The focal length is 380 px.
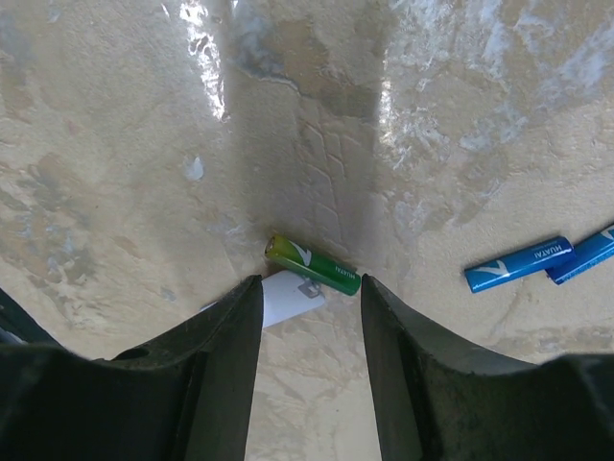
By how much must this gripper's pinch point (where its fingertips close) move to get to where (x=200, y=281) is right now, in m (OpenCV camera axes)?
(-0.049, 0.002, 0.020)

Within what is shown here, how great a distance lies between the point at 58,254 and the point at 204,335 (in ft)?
0.363

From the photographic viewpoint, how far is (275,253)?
14.9cm

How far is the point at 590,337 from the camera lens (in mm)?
206

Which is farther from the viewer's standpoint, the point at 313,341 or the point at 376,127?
the point at 313,341

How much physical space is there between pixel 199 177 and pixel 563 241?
14.8cm

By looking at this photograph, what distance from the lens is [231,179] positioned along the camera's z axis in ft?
0.448

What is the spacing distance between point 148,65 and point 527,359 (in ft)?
0.777

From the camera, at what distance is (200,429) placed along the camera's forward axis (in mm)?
67

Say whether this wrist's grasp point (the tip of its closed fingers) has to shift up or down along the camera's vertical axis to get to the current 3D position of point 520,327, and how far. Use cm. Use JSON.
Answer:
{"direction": "down", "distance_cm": 3.1}

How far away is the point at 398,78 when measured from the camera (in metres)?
0.116

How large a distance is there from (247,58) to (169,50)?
0.022 meters

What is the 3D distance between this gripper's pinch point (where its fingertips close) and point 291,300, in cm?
2.0

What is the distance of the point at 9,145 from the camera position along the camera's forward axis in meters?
0.126

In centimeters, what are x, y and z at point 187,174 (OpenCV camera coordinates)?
(-4.5, -2.2, 13.5)

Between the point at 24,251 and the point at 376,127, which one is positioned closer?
the point at 376,127

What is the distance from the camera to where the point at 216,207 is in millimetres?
144

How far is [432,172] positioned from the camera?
0.450ft

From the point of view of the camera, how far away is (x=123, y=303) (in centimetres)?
17.6

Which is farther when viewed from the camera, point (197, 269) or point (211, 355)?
point (197, 269)

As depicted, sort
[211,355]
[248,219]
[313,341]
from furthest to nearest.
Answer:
[313,341]
[248,219]
[211,355]

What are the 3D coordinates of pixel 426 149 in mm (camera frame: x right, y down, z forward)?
(39, -30, 131)

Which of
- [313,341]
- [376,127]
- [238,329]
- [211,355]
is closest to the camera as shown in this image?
[211,355]

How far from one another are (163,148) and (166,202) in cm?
2.2

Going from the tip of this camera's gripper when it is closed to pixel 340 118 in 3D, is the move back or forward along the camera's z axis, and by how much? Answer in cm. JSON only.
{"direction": "back", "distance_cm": 2.6}

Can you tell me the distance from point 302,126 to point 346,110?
0.050ft

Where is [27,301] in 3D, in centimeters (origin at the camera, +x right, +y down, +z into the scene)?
(-13.4, 3.0, 17.4)
